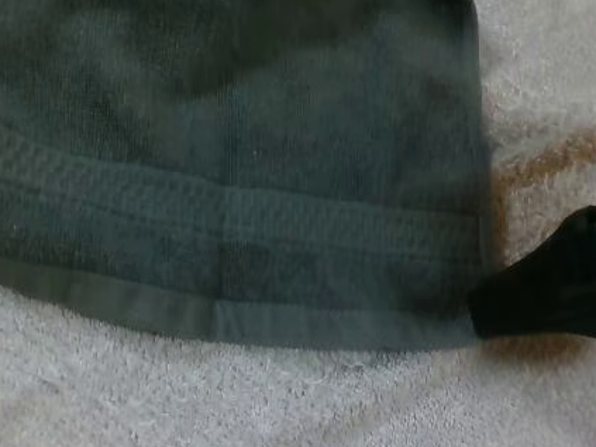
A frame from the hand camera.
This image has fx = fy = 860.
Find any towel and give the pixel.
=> 195,138
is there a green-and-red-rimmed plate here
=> No.
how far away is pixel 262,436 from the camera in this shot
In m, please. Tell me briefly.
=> 0.339m.
